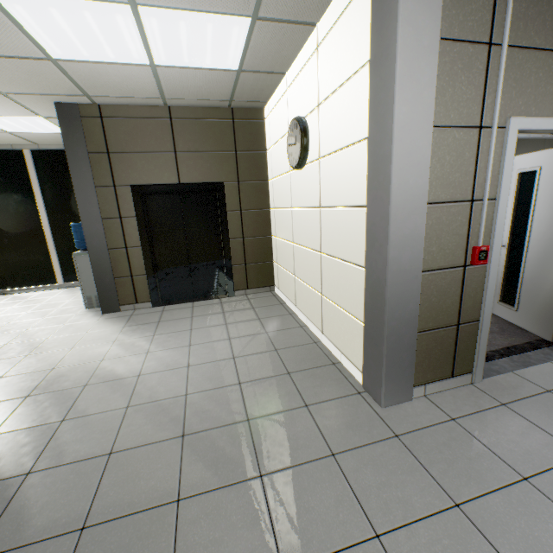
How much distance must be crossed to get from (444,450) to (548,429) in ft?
2.72

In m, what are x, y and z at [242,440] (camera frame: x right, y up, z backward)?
(-0.25, -1.21, -2.04)

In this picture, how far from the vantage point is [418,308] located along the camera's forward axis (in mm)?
2131

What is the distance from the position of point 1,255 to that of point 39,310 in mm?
2833

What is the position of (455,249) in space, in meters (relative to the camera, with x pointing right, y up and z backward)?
(1.38, 0.21, -2.13)

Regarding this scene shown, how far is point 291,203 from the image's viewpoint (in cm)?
396

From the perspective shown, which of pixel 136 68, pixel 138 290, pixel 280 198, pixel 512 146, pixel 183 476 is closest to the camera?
pixel 183 476

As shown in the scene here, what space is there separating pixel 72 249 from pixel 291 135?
257 inches

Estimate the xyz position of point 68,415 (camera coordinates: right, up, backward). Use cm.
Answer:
(-180, -120, -240)

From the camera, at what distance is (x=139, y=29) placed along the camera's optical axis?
256 cm

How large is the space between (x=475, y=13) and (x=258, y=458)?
3223 mm

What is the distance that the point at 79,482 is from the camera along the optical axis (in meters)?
1.79

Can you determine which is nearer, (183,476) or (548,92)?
(183,476)

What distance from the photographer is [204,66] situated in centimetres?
325

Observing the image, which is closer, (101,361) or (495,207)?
(495,207)

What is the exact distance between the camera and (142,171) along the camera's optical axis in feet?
14.8

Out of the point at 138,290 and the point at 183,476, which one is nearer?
the point at 183,476

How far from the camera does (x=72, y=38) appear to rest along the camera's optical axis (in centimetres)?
261

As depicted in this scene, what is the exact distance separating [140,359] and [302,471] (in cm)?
231

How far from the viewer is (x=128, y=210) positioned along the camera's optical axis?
459 cm

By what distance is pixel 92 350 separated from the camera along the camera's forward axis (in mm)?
3539

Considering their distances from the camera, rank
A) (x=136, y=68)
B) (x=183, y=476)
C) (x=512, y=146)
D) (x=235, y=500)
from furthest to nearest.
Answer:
1. (x=136, y=68)
2. (x=512, y=146)
3. (x=183, y=476)
4. (x=235, y=500)

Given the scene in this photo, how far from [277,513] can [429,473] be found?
97 cm
